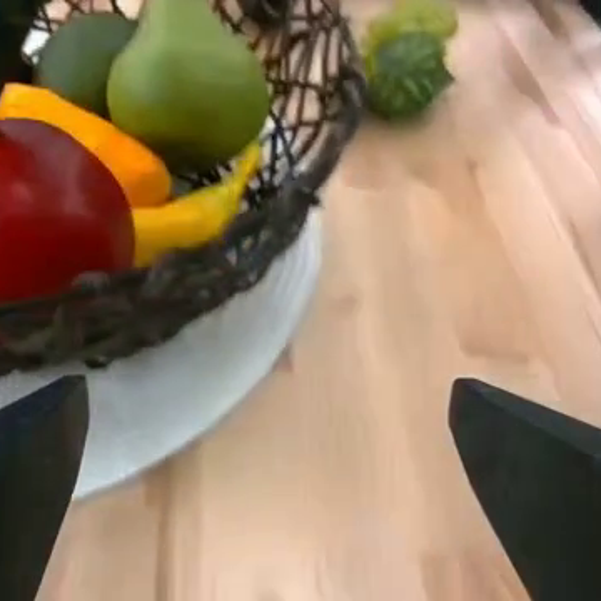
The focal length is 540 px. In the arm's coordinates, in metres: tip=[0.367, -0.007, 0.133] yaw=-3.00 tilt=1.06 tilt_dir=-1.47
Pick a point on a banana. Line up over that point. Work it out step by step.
Banana: at (211, 199)
Spot straight below the gripper: (231, 567)
Error right in the picture ≈ -0.012 m
Error up in the picture ≈ 0.151 m
Picture right, in the arm's axes = (cos(yaw), sin(yaw)) = (cos(-3.00), sin(-3.00)) = (-0.990, -0.141)
Picture up, in the arm's axes = (-sin(yaw), cos(yaw)) = (0.141, -0.990)
Move = error right · picture right + error up · picture up = -0.012 · (-0.990, -0.141) + 0.151 · (0.141, -0.990) = (0.033, -0.148) m
New position = tip + move = (0.367, -0.007) + (0.033, -0.148) = (0.400, -0.155) m
Distance to move = √(0.033² + (-0.148)²) = 0.152 m
Lined up to begin with (within 0.02 m)? 0.152 ≥ 0.02, so no
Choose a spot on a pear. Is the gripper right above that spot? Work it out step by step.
Pear: at (184, 75)
Spot straight below the gripper: (231, 567)
Error right in the picture ≈ -0.026 m
Error up in the picture ≈ 0.185 m
Picture right, in the arm's axes = (cos(yaw), sin(yaw)) = (cos(-3.00), sin(-3.00)) = (-0.990, -0.141)
Picture up, in the arm's axes = (-sin(yaw), cos(yaw)) = (0.141, -0.990)
Move = error right · picture right + error up · picture up = -0.026 · (-0.990, -0.141) + 0.185 · (0.141, -0.990) = (0.052, -0.179) m
New position = tip + move = (0.367, -0.007) + (0.052, -0.179) = (0.419, -0.186) m
Distance to move = √(0.052² + (-0.179)²) = 0.186 m
Lined up (within 0.02 m)? 0.186 ≥ 0.02, so no
